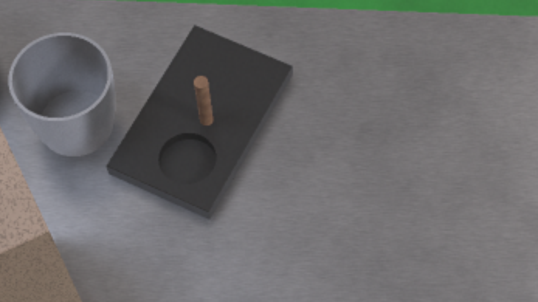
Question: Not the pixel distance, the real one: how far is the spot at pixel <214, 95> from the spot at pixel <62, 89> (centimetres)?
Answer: 10.9

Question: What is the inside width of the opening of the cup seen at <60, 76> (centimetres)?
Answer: 6.3

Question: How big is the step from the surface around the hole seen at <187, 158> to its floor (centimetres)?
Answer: 1.0

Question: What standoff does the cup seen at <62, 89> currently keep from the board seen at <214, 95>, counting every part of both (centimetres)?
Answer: 1.1

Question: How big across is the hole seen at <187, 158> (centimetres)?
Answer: 4.0

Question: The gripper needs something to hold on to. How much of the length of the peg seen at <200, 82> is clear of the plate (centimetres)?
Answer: 5.2

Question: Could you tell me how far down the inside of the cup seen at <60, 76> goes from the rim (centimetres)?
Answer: 6.1

